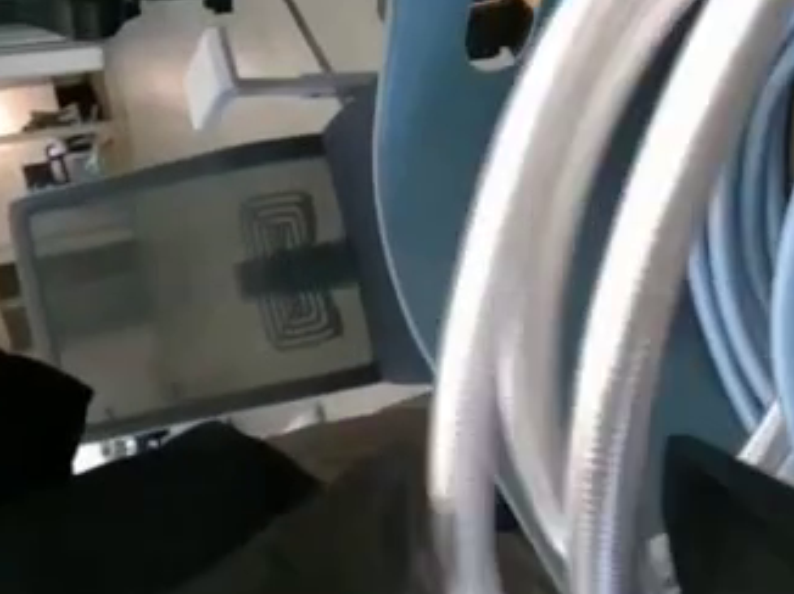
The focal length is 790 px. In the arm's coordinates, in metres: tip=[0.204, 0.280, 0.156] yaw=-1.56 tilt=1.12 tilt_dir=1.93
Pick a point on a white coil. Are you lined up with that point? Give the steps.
White coil: at (519, 354)
Where the gripper would land if lowered vertically: (534, 467)
Error right in the image ≈ -0.007 m
Error up in the image ≈ 0.015 m
Image right, in the arm's axes = (cos(yaw), sin(yaw)) = (cos(-1.56), sin(-1.56)) = (0.011, -1.000)
Image up, in the arm's axes = (-sin(yaw), cos(yaw)) = (1.000, 0.011)
Move = error right · image right + error up · image up = -0.007 · (0.011, -1.000) + 0.015 · (1.000, 0.011) = (0.015, 0.007) m
New position = tip + move = (0.204, 0.280) + (0.015, 0.007) = (0.219, 0.287) m
Length of the move = √(0.015² + 0.007²) = 0.017 m
Lined up (within 0.02 m)? 0.017 < 0.02, so yes
